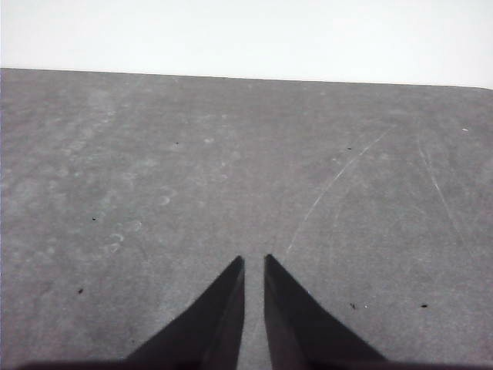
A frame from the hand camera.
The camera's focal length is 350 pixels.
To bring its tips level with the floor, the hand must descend 11.7 cm.
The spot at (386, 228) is 0.0 cm above the floor.
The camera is 21.1 cm above the floor.
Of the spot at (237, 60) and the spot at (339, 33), the spot at (237, 60) is lower.
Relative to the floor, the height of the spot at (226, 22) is 10.1 cm.
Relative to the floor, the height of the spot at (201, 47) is 5.7 cm.
